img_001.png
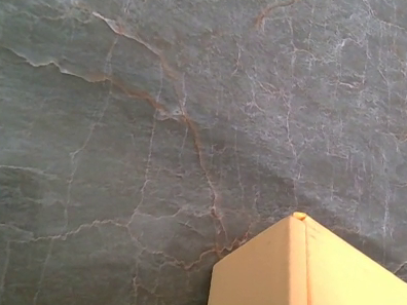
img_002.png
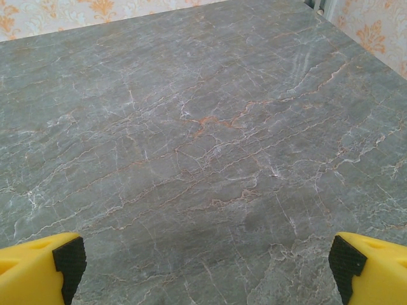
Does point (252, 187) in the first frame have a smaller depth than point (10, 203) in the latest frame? yes
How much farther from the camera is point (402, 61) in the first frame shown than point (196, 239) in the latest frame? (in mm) 44
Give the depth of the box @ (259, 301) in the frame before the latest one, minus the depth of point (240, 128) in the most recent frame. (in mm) -116
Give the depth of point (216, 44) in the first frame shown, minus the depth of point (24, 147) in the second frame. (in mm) -71
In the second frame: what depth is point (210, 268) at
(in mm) 150
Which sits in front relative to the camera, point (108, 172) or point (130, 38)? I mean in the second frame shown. point (108, 172)
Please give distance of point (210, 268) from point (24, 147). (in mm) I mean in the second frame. 199
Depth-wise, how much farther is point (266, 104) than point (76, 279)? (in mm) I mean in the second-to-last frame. 40
